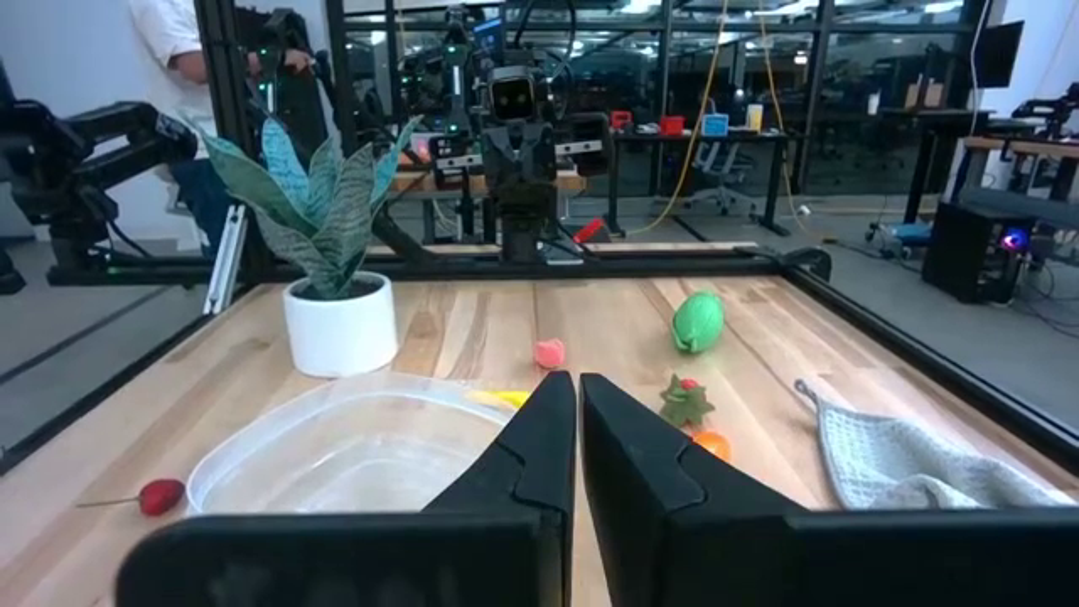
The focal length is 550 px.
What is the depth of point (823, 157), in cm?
463.9
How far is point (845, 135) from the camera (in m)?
4.534
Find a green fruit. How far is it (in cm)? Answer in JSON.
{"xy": [698, 317], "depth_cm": 53.7}
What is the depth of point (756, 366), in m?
0.513
